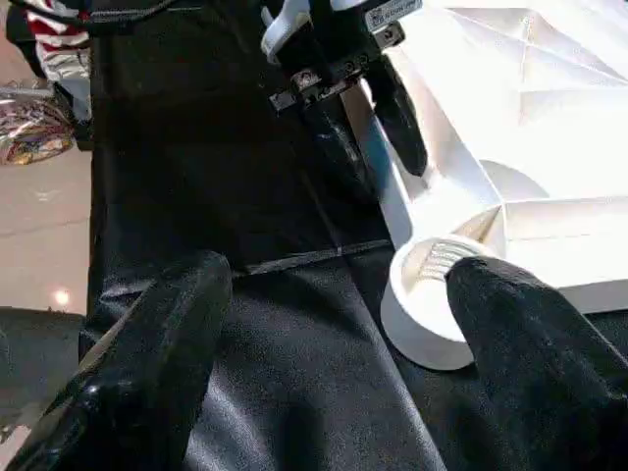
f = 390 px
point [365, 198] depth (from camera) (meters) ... 0.245
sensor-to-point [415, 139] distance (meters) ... 0.237
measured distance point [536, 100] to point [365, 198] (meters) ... 0.193
